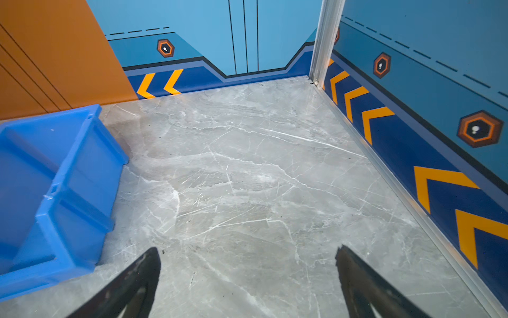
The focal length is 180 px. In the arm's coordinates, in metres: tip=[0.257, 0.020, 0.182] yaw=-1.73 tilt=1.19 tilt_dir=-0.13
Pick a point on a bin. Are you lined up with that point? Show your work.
Bin: at (43, 213)
Going straight down, the gripper lands at: (256, 294)
Error right in the image ≈ -0.221 m
Error up in the image ≈ 0.057 m
Image right, in the arm's axes = (cos(yaw), sin(yaw)) = (cos(-1.73), sin(-1.73)) = (-0.159, -0.987)
Image up, in the arm's axes = (-sin(yaw), cos(yaw)) = (0.987, -0.159)
Move = error right × image right + error up × image up = -0.221 × (-0.159, -0.987) + 0.057 × (0.987, -0.159) = (0.091, 0.209) m
Goal = tip + move = (0.257, 0.020) + (0.091, 0.209) = (0.348, 0.229) m
Length of the move = √(0.091² + 0.209²) = 0.228 m
Lined up (within 0.02 m)? 0.228 ≥ 0.02, so no
